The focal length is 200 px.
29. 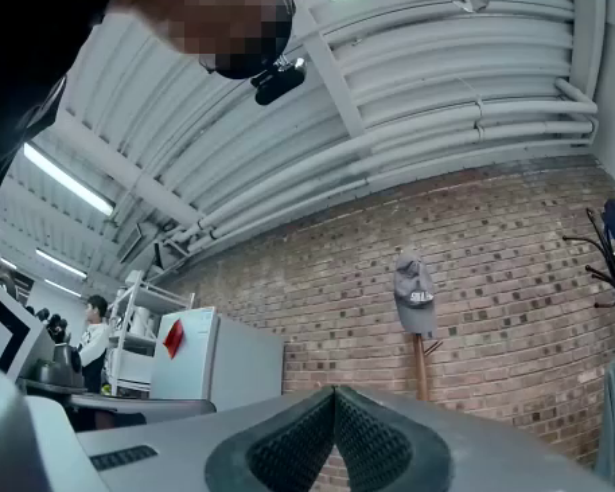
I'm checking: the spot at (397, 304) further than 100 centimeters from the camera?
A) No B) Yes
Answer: A
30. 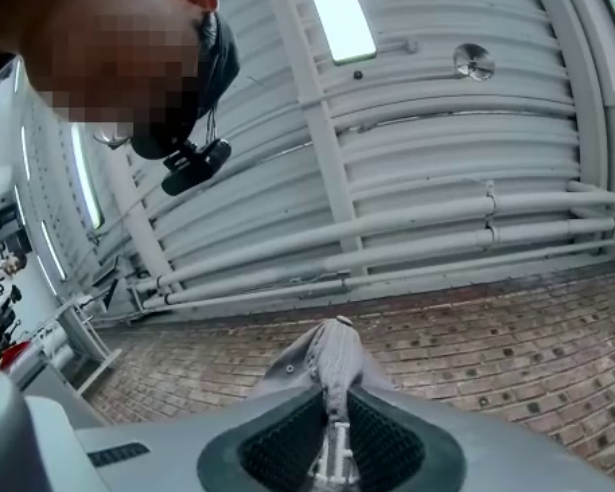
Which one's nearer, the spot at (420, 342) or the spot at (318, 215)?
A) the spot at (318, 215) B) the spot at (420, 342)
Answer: B
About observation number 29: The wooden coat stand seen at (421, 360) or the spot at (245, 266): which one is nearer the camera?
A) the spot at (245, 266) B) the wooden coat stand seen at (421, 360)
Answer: B
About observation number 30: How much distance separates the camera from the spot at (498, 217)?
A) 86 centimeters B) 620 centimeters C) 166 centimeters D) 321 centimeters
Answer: A
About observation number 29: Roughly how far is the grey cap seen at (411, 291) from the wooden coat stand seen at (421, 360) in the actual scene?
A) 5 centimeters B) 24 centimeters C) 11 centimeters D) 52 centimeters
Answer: B
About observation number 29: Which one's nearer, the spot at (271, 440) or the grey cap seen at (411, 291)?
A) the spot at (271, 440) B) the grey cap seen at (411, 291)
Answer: A
